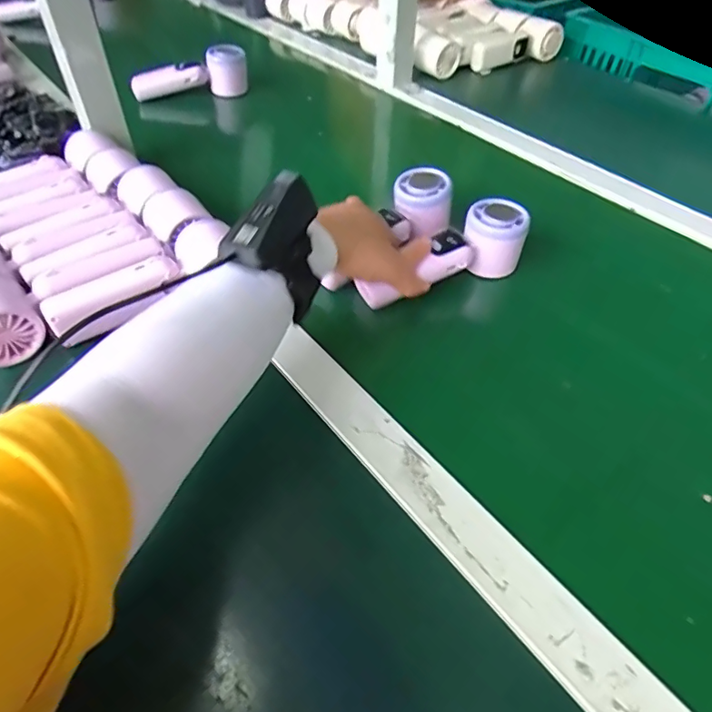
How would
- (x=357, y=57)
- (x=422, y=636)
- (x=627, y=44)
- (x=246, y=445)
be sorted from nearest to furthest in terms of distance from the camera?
1. (x=246, y=445)
2. (x=422, y=636)
3. (x=627, y=44)
4. (x=357, y=57)

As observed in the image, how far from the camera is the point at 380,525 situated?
1.705 feet

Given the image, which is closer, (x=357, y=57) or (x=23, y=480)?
(x=23, y=480)

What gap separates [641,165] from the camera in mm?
913

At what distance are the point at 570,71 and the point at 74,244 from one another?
84.8cm

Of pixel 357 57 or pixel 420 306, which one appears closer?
pixel 420 306

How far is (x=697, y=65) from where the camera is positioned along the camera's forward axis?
80.7 cm

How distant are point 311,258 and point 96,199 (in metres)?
0.283

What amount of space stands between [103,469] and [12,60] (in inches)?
34.05

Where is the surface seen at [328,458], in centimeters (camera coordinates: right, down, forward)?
(-2.5, 9.2, 47.6)

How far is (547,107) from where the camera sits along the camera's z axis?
0.934 meters

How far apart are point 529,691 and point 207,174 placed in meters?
1.019

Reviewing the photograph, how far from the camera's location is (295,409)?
0.431 m

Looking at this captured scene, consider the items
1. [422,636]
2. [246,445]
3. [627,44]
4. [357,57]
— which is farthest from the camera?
[357,57]

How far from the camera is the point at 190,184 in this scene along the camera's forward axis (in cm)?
104.4

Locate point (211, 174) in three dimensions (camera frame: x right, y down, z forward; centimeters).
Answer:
(-30.0, -37.5, 109.6)

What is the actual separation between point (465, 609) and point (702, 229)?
464mm

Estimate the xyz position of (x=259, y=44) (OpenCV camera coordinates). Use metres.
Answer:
(-0.200, -0.642, 1.092)

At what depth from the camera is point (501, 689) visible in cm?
51.2

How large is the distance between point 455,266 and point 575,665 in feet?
1.023

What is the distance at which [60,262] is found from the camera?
0.437 m

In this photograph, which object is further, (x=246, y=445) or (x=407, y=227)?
(x=407, y=227)

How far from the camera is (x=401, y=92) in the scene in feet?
2.615
